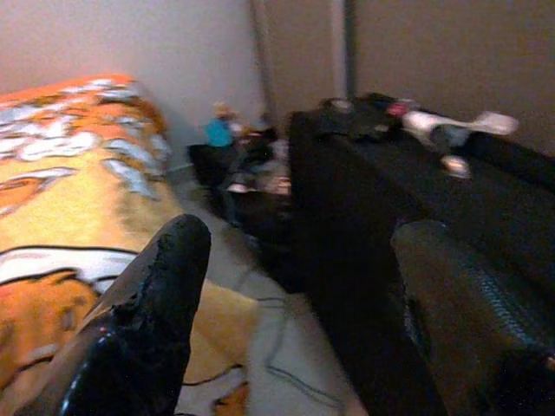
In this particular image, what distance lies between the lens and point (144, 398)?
0.062 m

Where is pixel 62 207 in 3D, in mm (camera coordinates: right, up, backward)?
(-304, 0, -509)

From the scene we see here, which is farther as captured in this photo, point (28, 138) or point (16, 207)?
point (28, 138)

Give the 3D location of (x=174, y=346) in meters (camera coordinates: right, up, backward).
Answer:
(-0.020, -0.027, -0.070)

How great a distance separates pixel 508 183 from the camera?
45.2 cm

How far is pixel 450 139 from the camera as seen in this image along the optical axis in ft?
1.731

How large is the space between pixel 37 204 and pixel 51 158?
0.648 feet

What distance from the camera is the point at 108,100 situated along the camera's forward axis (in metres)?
1.069

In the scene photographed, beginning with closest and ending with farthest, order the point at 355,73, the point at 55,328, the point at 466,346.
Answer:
the point at 466,346, the point at 55,328, the point at 355,73

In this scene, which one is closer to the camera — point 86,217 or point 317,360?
point 86,217

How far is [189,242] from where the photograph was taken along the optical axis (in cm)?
8.7

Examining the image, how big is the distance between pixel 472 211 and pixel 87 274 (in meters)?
0.461

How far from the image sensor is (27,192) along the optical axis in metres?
0.551

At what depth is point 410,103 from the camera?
26.88 inches

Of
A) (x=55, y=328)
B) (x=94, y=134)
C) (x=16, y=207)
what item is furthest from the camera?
(x=94, y=134)

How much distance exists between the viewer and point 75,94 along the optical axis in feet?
3.810

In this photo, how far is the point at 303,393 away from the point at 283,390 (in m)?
0.053

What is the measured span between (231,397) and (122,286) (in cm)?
65.0

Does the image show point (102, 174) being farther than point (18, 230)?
Yes

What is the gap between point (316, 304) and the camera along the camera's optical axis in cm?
100.3

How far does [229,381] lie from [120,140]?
1.856ft

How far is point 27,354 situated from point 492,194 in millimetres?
575

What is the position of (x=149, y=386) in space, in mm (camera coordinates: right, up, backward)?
(-22, -32, -63)
